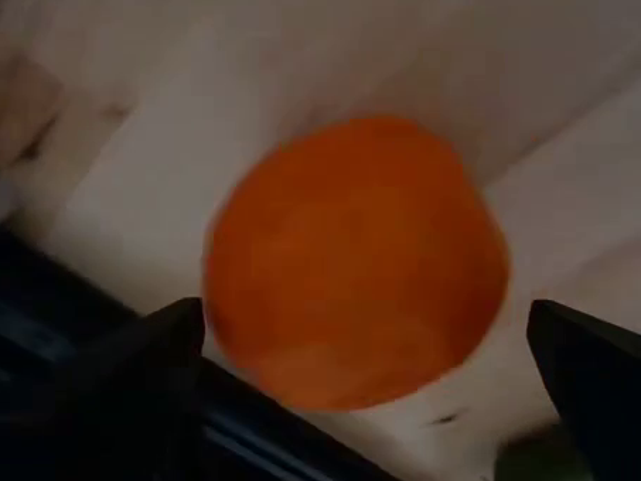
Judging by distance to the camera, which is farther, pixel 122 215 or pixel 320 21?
pixel 122 215

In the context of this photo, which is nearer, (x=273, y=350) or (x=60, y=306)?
(x=273, y=350)

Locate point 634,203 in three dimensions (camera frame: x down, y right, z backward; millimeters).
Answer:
(-12, 100, -142)

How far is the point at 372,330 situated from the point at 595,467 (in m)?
0.049

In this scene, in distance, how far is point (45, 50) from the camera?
0.134m

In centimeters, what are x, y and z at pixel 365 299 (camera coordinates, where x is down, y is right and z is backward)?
(1.2, 0.9, -9.1)

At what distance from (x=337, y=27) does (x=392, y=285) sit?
0.239ft

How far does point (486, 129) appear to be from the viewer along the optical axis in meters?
0.134

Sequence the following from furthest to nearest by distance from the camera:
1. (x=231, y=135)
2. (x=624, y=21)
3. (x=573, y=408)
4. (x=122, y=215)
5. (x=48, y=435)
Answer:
1. (x=122, y=215)
2. (x=231, y=135)
3. (x=624, y=21)
4. (x=573, y=408)
5. (x=48, y=435)

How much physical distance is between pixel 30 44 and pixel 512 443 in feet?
0.830

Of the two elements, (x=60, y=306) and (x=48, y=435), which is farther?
(x=60, y=306)

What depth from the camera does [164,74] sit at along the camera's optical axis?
0.441 feet

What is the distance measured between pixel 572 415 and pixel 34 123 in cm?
17.1

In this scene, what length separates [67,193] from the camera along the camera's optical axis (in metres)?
0.164

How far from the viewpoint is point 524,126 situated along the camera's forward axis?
0.132 metres

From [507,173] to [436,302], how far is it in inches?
2.67

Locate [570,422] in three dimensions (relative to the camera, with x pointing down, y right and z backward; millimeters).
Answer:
(37, 51, -91)

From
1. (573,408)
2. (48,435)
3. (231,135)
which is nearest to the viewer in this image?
(48,435)

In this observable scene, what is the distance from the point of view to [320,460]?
0.231 m

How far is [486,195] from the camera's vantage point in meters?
0.147

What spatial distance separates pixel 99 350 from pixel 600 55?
13.6 cm

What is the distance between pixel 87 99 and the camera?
142 millimetres

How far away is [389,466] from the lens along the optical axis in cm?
25.4
